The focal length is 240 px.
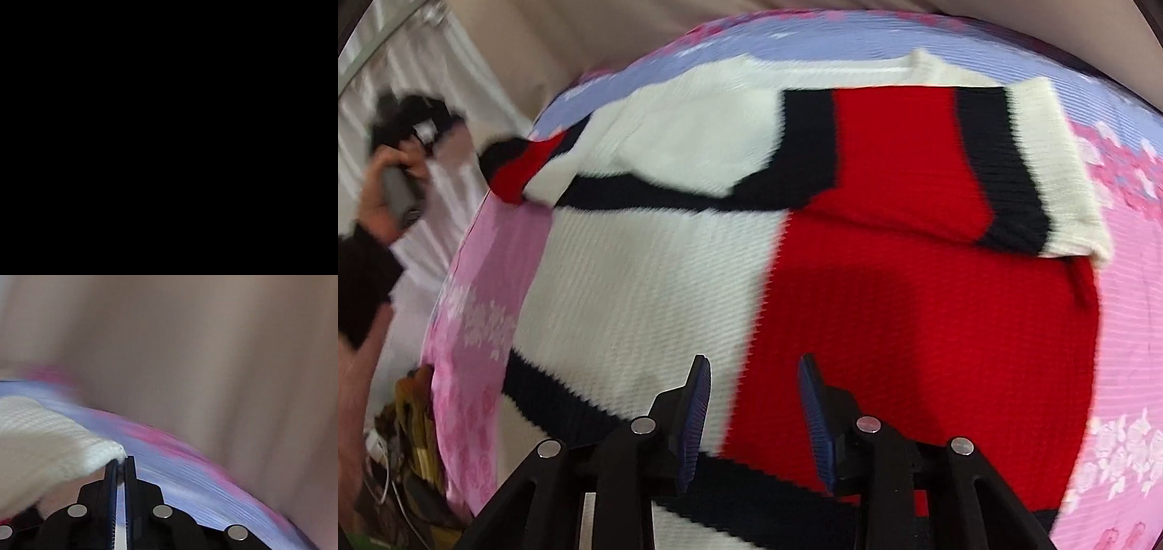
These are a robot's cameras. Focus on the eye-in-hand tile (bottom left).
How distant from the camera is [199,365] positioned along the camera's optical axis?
41.5cm

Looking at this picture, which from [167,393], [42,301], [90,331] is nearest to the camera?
[42,301]

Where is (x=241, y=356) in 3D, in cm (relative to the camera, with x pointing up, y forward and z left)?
(9.1, 39.2, -12.4)

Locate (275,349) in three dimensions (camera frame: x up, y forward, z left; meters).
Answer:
(0.097, 0.357, -0.176)

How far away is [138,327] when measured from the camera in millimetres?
385

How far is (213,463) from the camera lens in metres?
0.523

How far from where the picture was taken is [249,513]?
0.466 metres

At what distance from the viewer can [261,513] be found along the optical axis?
0.491 m

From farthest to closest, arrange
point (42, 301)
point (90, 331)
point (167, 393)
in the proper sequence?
point (167, 393) > point (90, 331) > point (42, 301)

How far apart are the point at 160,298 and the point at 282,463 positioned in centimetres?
40.2

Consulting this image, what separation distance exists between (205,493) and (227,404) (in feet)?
0.563

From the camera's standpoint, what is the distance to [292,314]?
31.9cm

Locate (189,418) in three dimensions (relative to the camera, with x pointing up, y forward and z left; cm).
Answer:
(-1.1, 49.0, -4.1)

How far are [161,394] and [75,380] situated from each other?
174 mm

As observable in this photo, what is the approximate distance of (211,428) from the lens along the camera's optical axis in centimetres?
50.7

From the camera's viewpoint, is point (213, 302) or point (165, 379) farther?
point (165, 379)

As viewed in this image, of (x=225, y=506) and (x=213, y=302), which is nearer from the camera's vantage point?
(x=213, y=302)

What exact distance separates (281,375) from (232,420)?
145mm

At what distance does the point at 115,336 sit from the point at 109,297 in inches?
2.77

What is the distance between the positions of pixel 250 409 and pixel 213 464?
14.8 cm

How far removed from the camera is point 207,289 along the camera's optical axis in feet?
1.085

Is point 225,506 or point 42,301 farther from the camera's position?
point 225,506

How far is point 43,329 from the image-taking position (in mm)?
354
